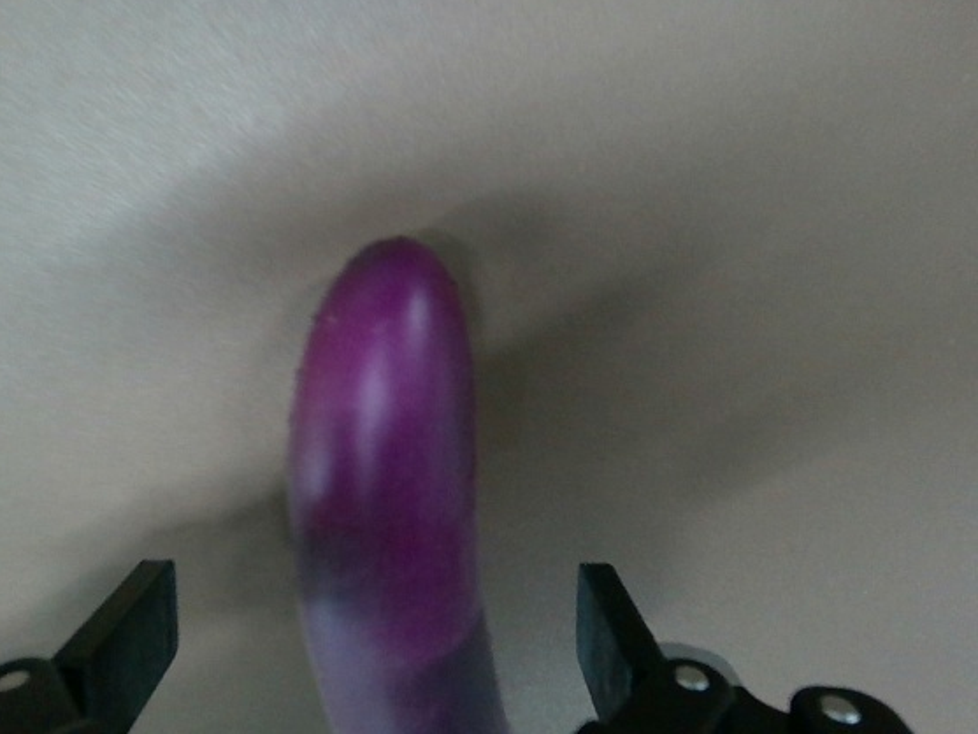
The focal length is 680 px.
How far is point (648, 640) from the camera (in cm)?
11.6
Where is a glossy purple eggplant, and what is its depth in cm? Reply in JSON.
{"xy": [383, 418], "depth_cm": 12.6}
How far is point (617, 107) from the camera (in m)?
0.154
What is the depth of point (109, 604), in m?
0.128
